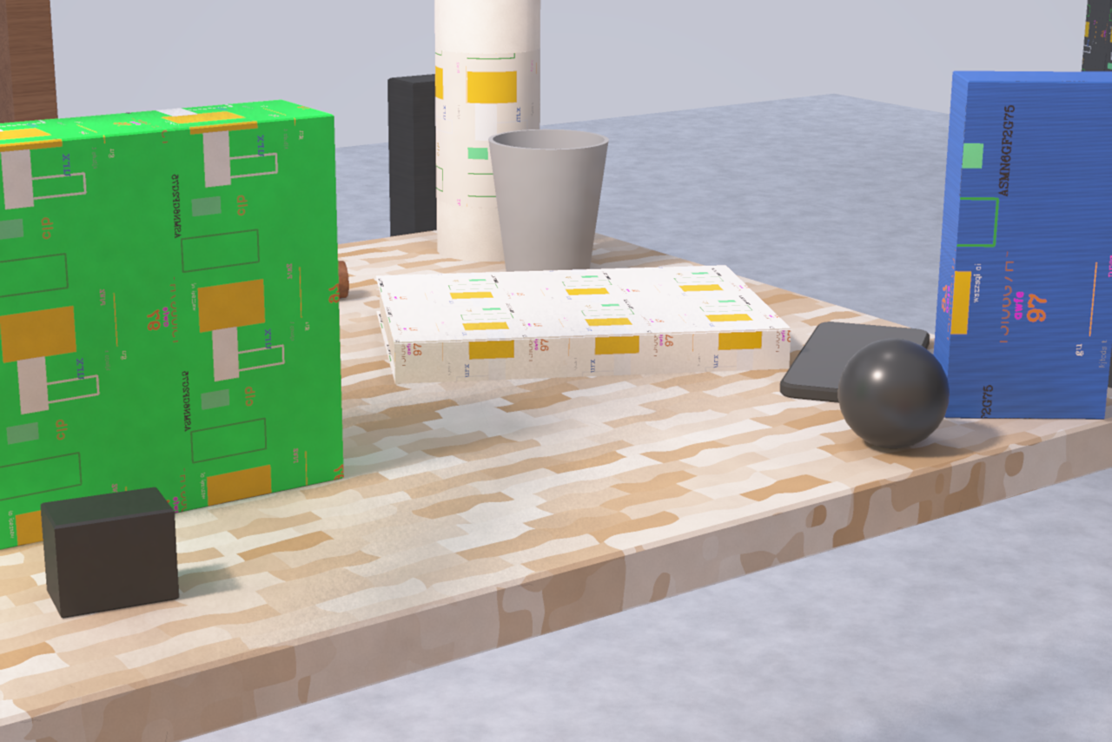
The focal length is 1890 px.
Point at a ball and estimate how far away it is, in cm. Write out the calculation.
Position in the image: (893, 393)
Edges: (854, 354), (932, 432)
Apparent size = √((932 − 854)² + (432 − 354)²) = 110 px
Actual size ≈ 5.6 cm
Depth = focal length × actual size ÷ apparent size = 1890 × 5.6 ÷ 110 = 96.2 cm
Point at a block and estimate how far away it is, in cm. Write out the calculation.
Position in the image: (109, 552)
Edges: (44, 561), (176, 542)
Apparent size = √((176 − 44)² + (561 − 542)²) = 133 px
Actual size ≈ 5.3 cm
Depth = focal length × actual size ÷ apparent size = 1890 × 5.3 ÷ 133 = 75.3 cm
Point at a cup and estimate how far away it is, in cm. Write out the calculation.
Position in the image: (547, 196)
Edges: (497, 201), (599, 198)
Apparent size = √((599 − 497)² + (201 − 198)²) = 102 px
Actual size ≈ 7.1 cm
Depth = focal length × actual size ÷ apparent size = 1890 × 7.1 ÷ 102 = 131.6 cm
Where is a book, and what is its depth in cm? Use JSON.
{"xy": [576, 324], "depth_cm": 111.5}
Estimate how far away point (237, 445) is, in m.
0.892
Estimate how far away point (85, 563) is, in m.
0.765
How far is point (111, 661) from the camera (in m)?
0.731
